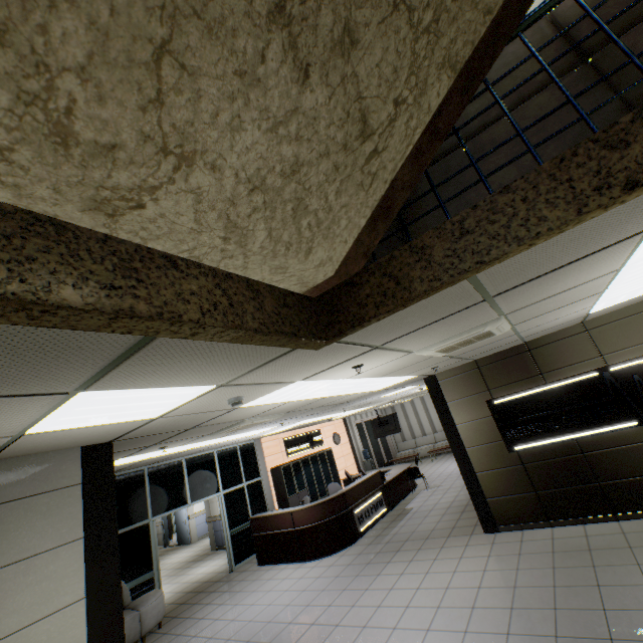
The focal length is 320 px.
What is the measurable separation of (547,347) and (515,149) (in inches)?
229

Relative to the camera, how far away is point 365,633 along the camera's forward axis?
4559 millimetres

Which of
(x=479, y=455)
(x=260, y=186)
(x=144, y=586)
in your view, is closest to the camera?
(x=260, y=186)

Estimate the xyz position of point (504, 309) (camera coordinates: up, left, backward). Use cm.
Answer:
(11, -175, -306)

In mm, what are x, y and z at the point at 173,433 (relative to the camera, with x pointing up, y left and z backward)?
(-1528, 2022, -4387)

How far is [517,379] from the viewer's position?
655cm

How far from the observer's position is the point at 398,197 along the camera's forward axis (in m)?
1.84

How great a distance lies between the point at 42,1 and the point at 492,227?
1.65 m

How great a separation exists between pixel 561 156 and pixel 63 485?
4598mm

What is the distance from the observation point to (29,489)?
2947 mm

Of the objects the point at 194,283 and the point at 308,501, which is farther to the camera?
the point at 308,501

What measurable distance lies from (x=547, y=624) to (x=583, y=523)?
286 cm

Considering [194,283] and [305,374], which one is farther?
[305,374]

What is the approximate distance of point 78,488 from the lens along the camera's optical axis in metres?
3.22

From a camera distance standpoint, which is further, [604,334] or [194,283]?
[604,334]

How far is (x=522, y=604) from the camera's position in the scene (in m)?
4.17

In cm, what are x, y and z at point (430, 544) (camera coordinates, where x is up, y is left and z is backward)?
(-473, -232, -683)

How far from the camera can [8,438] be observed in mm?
2303

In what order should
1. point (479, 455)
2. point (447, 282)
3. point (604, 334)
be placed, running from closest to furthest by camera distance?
1. point (447, 282)
2. point (604, 334)
3. point (479, 455)

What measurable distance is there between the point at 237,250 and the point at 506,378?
6.90 m

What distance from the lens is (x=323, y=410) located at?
8031 mm

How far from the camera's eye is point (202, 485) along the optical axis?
9.37 metres

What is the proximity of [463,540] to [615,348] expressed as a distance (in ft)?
15.4
